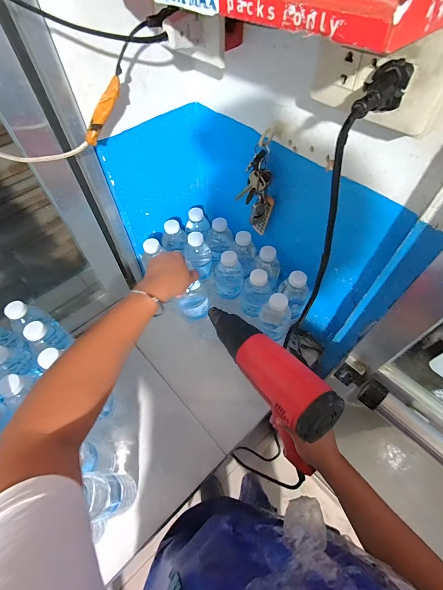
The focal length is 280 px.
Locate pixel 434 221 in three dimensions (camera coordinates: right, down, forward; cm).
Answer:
(22.1, -7.6, 29.5)

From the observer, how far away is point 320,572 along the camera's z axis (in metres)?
0.23

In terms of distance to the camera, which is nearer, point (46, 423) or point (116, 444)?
point (46, 423)

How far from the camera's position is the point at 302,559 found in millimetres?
248

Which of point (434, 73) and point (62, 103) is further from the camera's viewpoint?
point (62, 103)

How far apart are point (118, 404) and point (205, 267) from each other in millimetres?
337

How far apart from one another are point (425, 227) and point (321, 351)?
39.7 cm

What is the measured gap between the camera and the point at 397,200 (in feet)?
1.11

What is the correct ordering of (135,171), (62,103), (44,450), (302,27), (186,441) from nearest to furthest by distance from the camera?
(302,27)
(44,450)
(62,103)
(135,171)
(186,441)

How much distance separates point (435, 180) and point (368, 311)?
8.20 inches

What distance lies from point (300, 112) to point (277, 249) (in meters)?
0.25

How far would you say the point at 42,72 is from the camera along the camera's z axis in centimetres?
36.1

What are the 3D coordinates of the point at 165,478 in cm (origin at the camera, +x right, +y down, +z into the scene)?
(-10.5, 34.3, 53.2)

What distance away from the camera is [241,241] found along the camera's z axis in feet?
1.88

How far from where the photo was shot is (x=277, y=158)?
43.7 cm

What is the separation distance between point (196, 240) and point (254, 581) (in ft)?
1.61

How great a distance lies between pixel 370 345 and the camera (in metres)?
0.46

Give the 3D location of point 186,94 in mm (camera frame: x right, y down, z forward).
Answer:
(-57, -328, 465)

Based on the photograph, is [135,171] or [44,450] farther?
[135,171]

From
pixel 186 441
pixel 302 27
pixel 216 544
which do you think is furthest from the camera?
pixel 186 441

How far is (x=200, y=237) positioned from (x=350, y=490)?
480 millimetres

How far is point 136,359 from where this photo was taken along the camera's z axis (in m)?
0.63

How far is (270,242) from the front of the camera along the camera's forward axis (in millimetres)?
564
